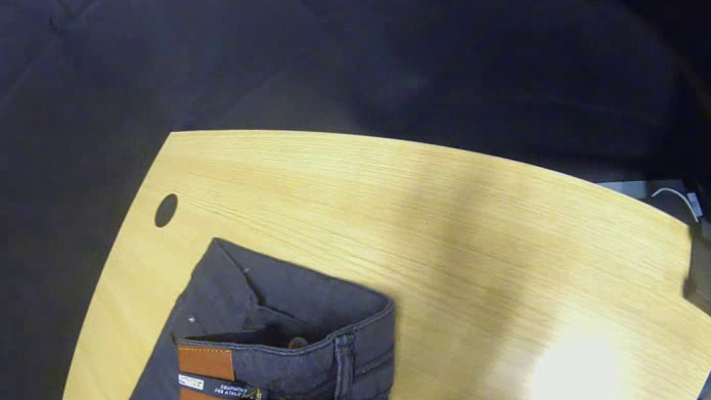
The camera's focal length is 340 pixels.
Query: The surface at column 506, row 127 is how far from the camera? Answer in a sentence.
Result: The depth of the surface at column 506, row 127 is 82.0 cm.
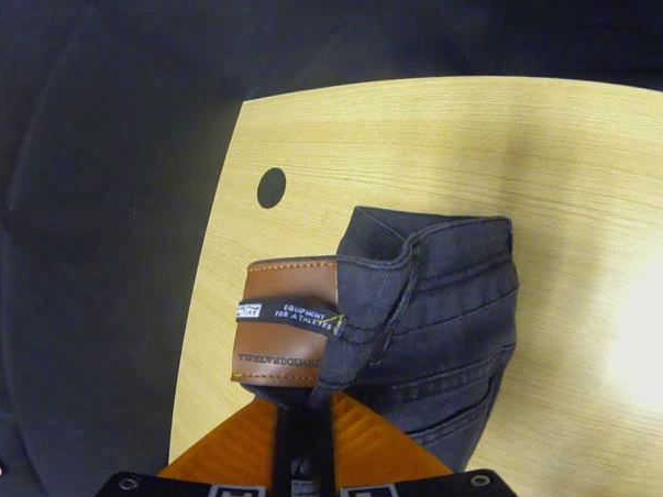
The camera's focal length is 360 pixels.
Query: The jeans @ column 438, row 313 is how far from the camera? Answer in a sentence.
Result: The depth of the jeans @ column 438, row 313 is 17.9 cm.
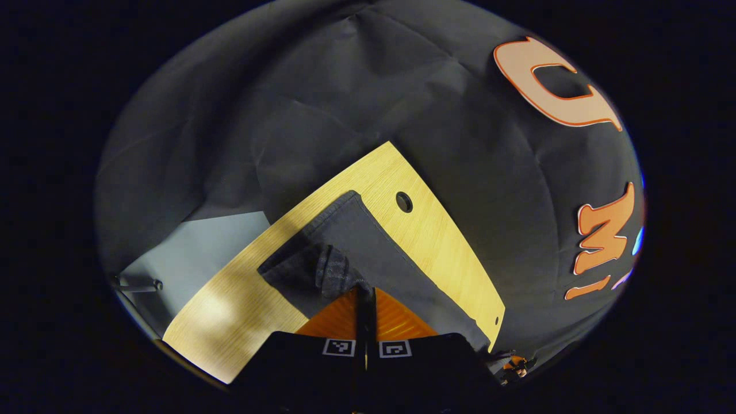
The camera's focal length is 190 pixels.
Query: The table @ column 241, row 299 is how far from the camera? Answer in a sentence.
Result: The depth of the table @ column 241, row 299 is 15.8 cm.
